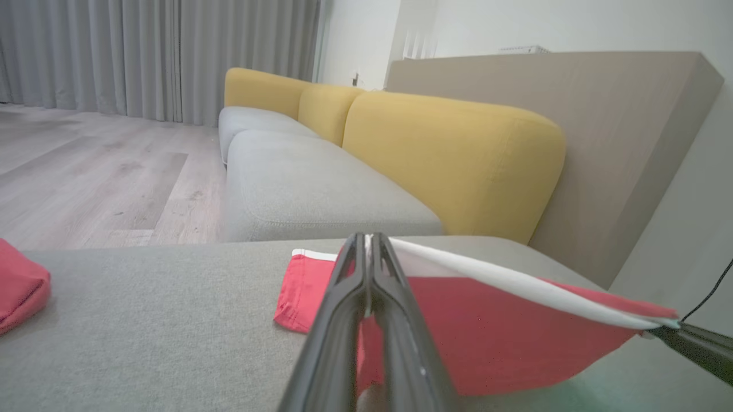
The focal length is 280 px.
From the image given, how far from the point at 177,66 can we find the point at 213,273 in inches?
139.79

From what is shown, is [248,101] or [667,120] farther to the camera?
[248,101]

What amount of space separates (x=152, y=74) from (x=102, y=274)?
353.7cm

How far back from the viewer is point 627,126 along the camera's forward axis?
0.73 meters

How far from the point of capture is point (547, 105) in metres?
0.92

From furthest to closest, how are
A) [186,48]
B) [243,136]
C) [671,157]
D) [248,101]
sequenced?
[186,48] > [248,101] > [243,136] > [671,157]

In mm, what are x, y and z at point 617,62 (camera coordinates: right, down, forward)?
(698, -435, 742)

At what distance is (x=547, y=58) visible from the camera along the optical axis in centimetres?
92.2

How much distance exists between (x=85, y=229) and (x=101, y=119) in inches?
93.61

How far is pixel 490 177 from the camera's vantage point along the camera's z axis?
76.7 centimetres

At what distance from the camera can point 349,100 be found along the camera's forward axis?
5.477 feet

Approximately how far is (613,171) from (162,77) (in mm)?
3778

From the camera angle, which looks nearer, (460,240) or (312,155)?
(460,240)

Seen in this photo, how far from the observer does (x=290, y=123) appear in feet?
6.53

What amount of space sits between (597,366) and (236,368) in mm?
390

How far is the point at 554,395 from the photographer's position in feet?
0.87

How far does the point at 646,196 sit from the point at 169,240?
1555 mm

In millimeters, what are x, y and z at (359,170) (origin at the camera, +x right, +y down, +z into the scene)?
(-28, -173, 1018)

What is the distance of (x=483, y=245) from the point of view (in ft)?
1.98

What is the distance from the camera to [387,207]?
0.76 m

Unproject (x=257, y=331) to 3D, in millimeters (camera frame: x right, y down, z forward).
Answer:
(-102, 106, 259)

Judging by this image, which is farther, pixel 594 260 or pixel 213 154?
pixel 213 154

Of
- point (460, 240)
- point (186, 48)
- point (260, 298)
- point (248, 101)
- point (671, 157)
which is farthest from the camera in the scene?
point (186, 48)
